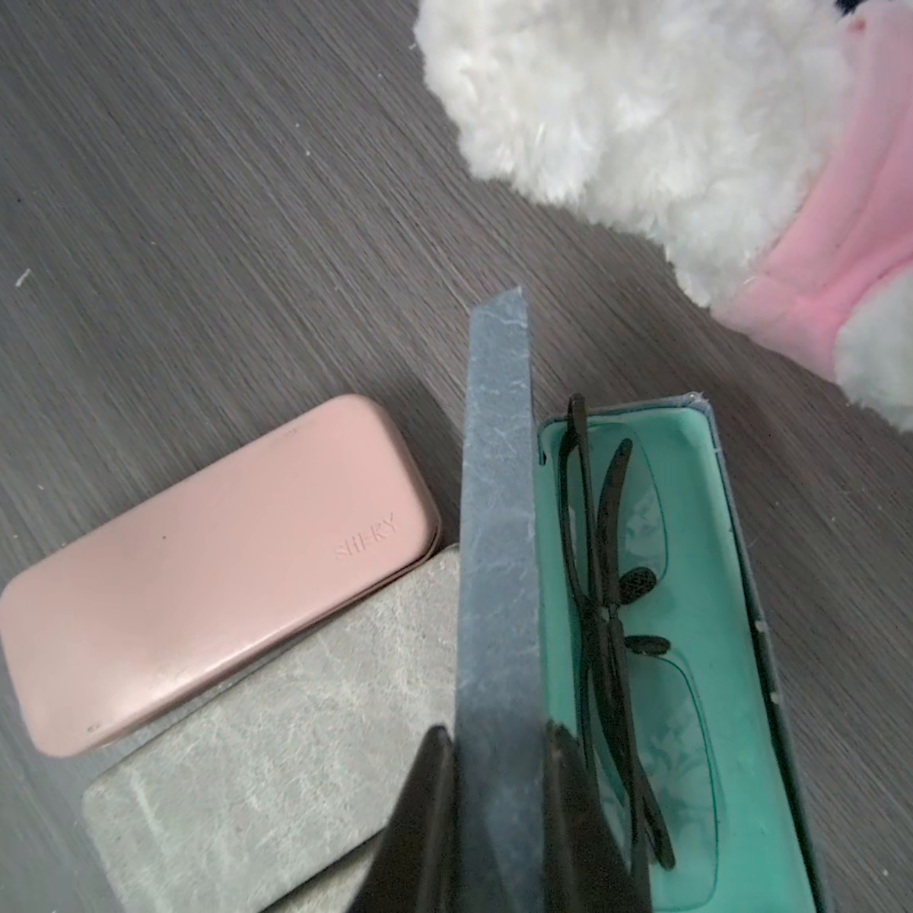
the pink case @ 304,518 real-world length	16.2 centimetres.
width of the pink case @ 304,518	6.7 centimetres.
